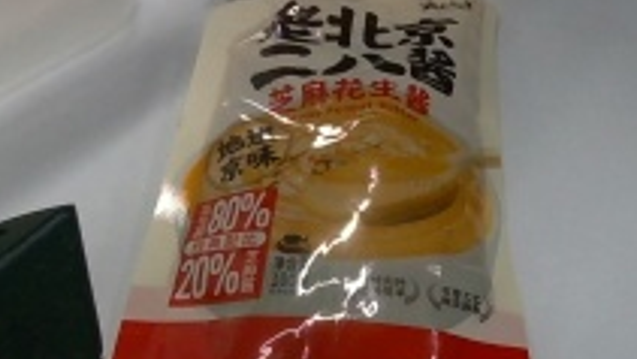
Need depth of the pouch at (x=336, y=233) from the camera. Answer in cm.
Roughly 14.5 cm.
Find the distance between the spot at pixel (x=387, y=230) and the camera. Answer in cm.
Maybe 14.6 cm.
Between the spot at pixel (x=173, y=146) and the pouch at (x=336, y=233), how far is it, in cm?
I get 6.0 cm.
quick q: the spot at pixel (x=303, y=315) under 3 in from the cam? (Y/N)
N
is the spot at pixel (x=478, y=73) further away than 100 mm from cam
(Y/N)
Y
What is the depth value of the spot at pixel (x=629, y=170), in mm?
Maybe 181 mm.
